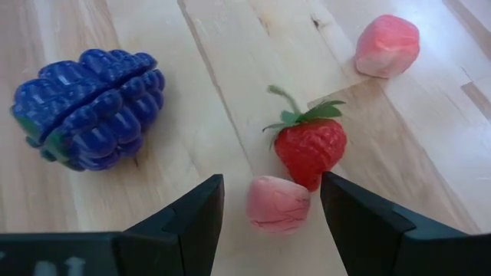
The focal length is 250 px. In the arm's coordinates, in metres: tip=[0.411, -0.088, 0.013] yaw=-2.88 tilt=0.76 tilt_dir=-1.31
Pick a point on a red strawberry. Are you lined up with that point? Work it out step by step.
Red strawberry: at (308, 143)
Where the gripper would land if lowered straight down: (270, 184)
Gap right in the image ≈ 0.015 m
Gap up in the image ≈ 0.014 m
Image right, in the arm's axes = (cos(yaw), sin(yaw)) = (cos(-2.88), sin(-2.88)) = (-0.966, -0.259)
Image up, in the arm's axes = (-sin(yaw), cos(yaw)) = (0.259, -0.966)
Move = gap right × image right + gap up × image up = 0.015 × (-0.966, -0.259) + 0.014 × (0.259, -0.966) = (-0.011, -0.017) m
Goal = tip + move = (0.411, -0.088) + (-0.011, -0.017) = (0.400, -0.105) m
Distance to move = √((-0.011)² + (-0.017)²) = 0.02025 m
Lined up (within 0.02 m)? 0.02025 ≥ 0.02, so no
